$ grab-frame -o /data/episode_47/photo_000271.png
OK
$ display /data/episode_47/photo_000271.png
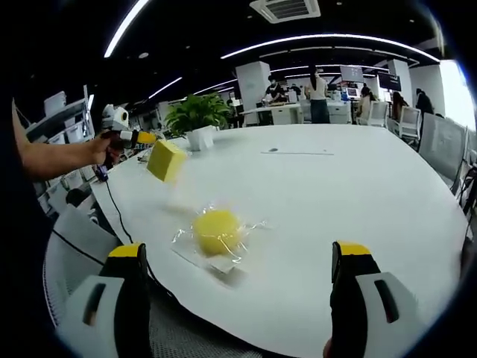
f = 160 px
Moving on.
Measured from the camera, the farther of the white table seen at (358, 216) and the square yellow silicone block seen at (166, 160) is the square yellow silicone block.
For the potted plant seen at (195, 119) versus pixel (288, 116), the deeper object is pixel (288, 116).
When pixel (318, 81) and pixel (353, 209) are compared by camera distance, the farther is pixel (318, 81).
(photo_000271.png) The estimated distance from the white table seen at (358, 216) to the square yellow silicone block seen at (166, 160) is 41 cm.
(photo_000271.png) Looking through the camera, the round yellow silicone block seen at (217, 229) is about 24 cm away.
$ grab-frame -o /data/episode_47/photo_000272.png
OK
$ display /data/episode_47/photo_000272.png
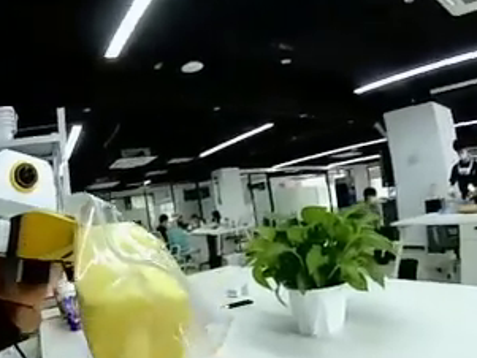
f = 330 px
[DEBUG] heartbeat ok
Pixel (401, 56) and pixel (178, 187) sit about 441 cm from each other.
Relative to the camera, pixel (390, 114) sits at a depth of 530 cm.
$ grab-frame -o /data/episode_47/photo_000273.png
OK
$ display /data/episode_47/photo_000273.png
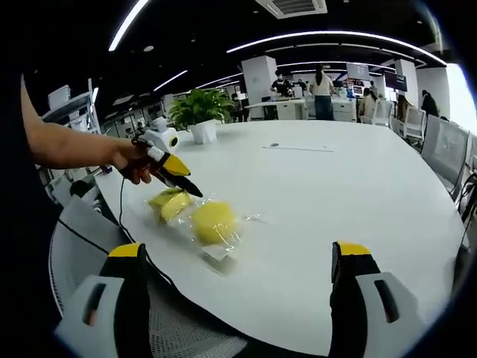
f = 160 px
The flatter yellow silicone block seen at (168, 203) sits 34 cm from the camera.
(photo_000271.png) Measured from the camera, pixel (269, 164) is 54 cm away.
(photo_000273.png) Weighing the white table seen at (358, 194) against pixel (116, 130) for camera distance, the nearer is the white table seen at (358, 194).
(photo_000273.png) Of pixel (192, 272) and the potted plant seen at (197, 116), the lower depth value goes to pixel (192, 272).
